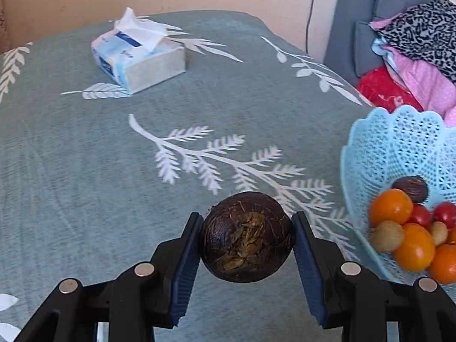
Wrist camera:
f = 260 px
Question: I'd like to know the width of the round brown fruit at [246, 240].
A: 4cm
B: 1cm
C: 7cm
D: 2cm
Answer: A

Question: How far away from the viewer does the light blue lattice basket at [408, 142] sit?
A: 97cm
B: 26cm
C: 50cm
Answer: B

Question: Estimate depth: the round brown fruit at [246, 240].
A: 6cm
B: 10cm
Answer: B

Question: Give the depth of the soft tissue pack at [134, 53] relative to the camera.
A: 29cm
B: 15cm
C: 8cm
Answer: A

